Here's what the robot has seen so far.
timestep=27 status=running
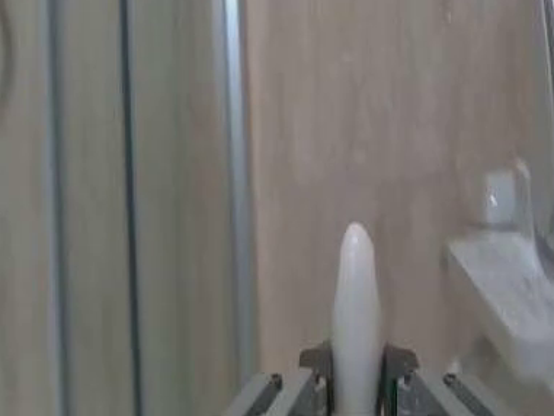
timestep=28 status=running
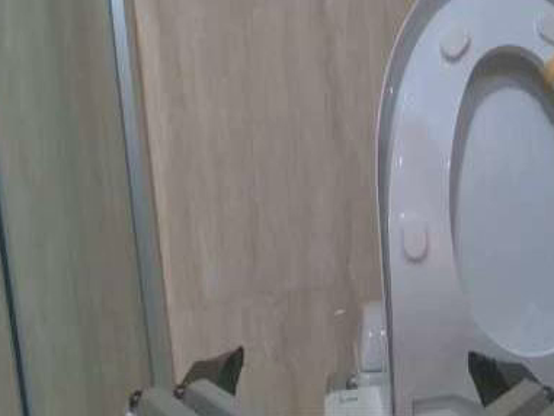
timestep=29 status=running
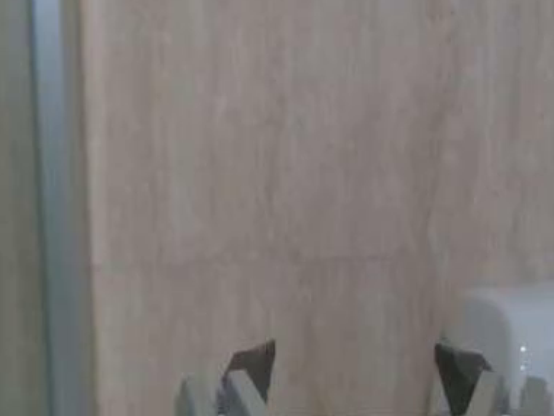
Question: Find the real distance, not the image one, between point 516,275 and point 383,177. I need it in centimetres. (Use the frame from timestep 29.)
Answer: 19.4 cm

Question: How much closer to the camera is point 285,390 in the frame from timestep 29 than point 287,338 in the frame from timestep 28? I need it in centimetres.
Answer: 41.6 cm

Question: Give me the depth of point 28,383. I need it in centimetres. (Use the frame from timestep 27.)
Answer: 91.8 cm

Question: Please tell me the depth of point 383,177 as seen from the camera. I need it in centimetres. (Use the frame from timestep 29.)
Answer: 51.1 cm

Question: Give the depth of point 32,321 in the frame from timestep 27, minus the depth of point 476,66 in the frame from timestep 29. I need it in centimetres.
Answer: 41.4 cm

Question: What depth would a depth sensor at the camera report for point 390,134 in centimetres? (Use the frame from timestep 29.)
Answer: 50.8 cm

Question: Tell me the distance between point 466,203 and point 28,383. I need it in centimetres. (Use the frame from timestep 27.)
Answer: 82.5 cm

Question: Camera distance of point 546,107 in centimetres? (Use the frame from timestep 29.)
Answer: 52.1 cm

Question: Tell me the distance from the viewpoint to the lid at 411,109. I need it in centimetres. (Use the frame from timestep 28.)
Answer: 58.3 cm

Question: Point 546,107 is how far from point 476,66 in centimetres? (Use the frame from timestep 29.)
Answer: 9.8 cm

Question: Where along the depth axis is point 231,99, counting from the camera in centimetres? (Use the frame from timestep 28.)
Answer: 91.3 cm

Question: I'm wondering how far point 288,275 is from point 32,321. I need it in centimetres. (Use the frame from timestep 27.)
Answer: 47.6 cm

